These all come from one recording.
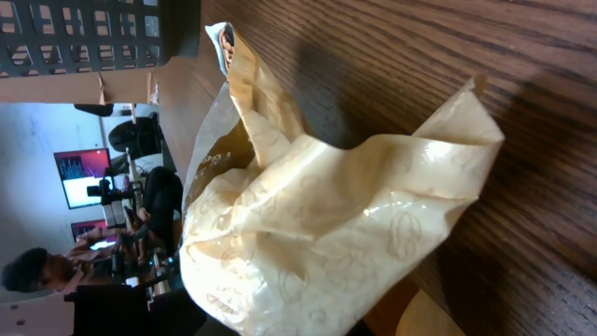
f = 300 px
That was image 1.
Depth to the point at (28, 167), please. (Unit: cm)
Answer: In camera coordinates, the point at (28, 167) has a depth of 314.7 cm.
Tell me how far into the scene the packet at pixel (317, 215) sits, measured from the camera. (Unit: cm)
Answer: From where the picture was taken, the packet at pixel (317, 215) is about 6.8 cm away.
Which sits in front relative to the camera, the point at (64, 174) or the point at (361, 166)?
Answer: Of the point at (64, 174) and the point at (361, 166), the camera is closer to the point at (361, 166).
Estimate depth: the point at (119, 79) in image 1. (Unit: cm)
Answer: The point at (119, 79) in image 1 is at a depth of 72.3 cm.
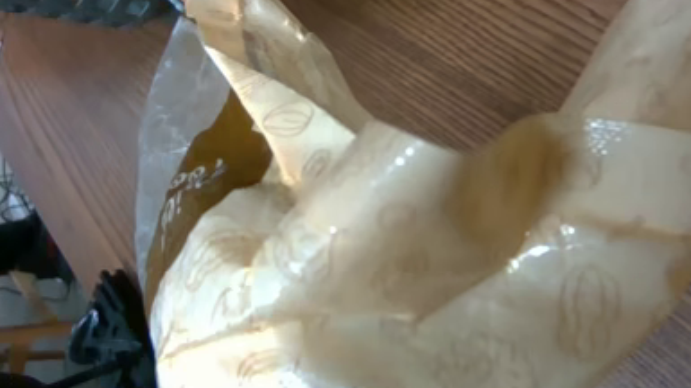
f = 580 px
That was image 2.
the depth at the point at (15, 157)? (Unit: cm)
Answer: From the lens, the point at (15, 157) is about 73.2 cm away.
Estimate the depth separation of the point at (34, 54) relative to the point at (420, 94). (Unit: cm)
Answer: From the camera, the point at (34, 54) is more distant than the point at (420, 94) by 37.4 cm.
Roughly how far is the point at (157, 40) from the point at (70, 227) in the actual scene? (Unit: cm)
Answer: The point at (157, 40) and the point at (70, 227) sit about 22.8 cm from each other.
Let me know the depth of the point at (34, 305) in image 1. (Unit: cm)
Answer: The image puts the point at (34, 305) in image 1 at a depth of 26.0 cm.
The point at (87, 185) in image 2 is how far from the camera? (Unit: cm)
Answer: The camera sees the point at (87, 185) in image 2 at a depth of 59.7 cm.
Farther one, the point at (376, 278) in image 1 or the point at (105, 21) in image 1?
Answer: Of the point at (376, 278) in image 1 and the point at (105, 21) in image 1, the one sitting further away is the point at (105, 21) in image 1.
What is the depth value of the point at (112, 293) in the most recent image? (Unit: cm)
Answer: Seen from the camera, the point at (112, 293) in the most recent image lies at a depth of 50.2 cm.
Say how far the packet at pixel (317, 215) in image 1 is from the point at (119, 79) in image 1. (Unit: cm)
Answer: Measured point to point, the packet at pixel (317, 215) in image 1 and the point at (119, 79) in image 1 are 81.3 cm apart.
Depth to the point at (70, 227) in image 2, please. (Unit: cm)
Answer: From where the picture was taken, the point at (70, 227) in image 2 is about 61.8 cm away.
